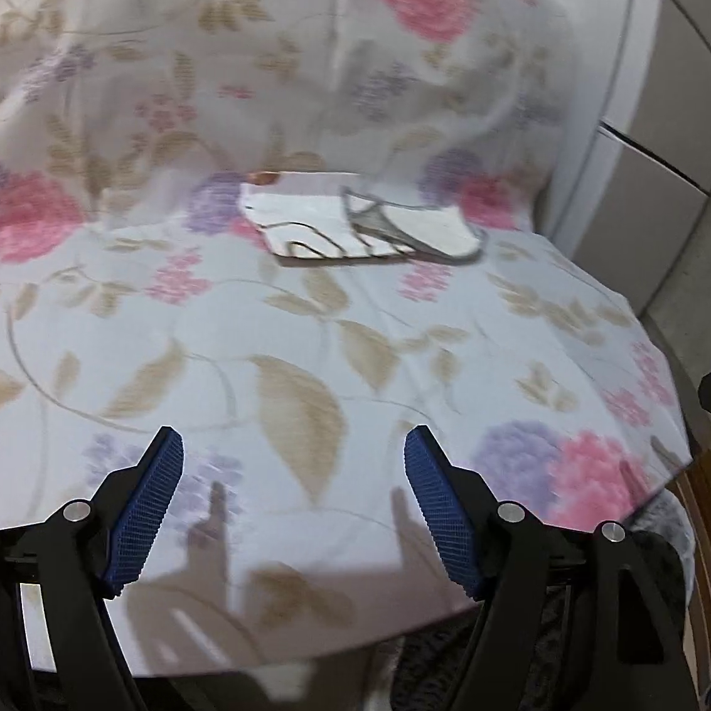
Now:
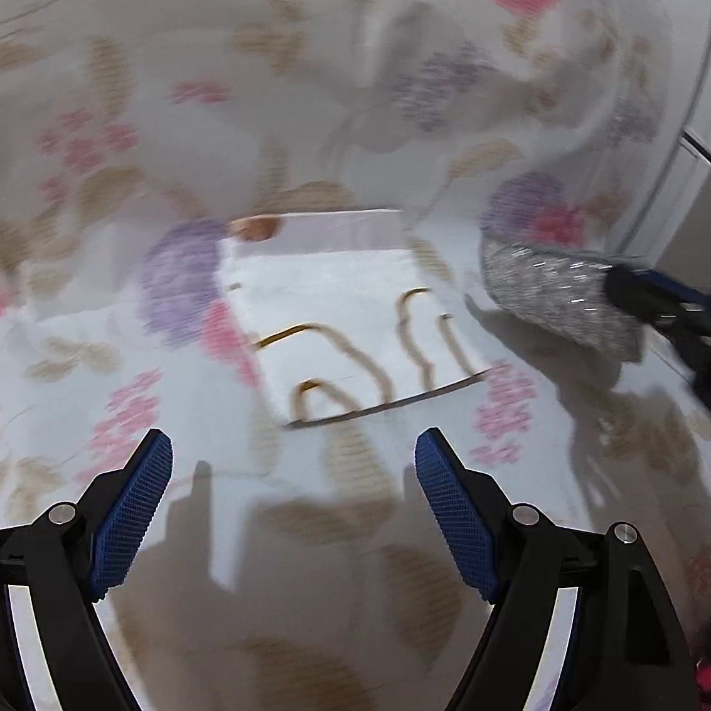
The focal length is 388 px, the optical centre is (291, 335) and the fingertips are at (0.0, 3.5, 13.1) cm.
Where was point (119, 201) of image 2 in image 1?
[180, 153]
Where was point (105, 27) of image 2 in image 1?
[184, 47]
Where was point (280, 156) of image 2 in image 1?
[280, 134]
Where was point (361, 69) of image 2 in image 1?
[330, 81]
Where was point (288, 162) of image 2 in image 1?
[285, 138]
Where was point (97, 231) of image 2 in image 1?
[161, 172]
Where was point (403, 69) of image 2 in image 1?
[357, 81]
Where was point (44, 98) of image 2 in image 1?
[144, 82]
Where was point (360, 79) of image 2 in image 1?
[330, 87]
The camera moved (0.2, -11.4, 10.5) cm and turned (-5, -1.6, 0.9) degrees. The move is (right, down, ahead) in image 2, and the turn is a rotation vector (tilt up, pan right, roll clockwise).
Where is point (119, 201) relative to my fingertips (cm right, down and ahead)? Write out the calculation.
Match in image 1: (180, 153)
Lens distortion: too large to triangulate
Estimated depth ≈ 19.6 cm
Right of the camera ≈ -9.8 cm
Down from the camera ≈ -7.6 cm
From the fingertips = (right, down, depth) − fingertips = (-9.8, -7.6, 19.6) − (0.0, 3.5, 13.1) = (-9.8, -11.1, 6.5) cm
Is that point where the fingertips would close? no
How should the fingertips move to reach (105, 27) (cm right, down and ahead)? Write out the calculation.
Match in image 1: (184, 47)
Lens distortion: too large to triangulate
Estimated depth ≈ 12.3 cm
Right of the camera ≈ -8.8 cm
Down from the camera ≈ -14.5 cm
From the fingertips = (right, down, depth) − fingertips = (-8.8, -14.5, 12.3) − (0.0, 3.5, 13.1) = (-8.8, -18.0, -0.8) cm
Is that point where the fingertips would close? no
